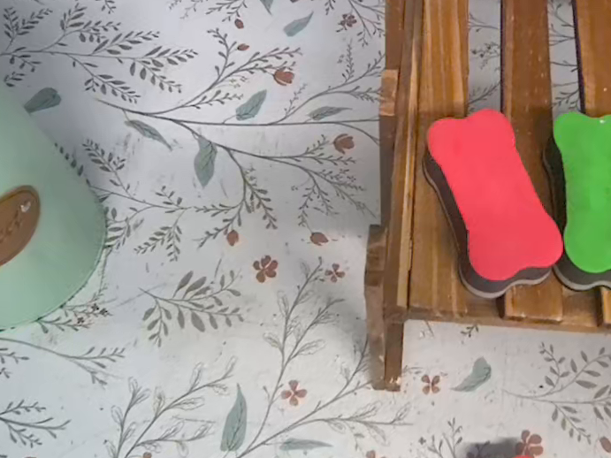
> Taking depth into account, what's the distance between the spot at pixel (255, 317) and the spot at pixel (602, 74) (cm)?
Approximately 24.8 cm.
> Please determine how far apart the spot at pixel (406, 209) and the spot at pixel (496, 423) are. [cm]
They're about 17.0 cm apart.
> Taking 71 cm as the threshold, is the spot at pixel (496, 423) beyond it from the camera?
no
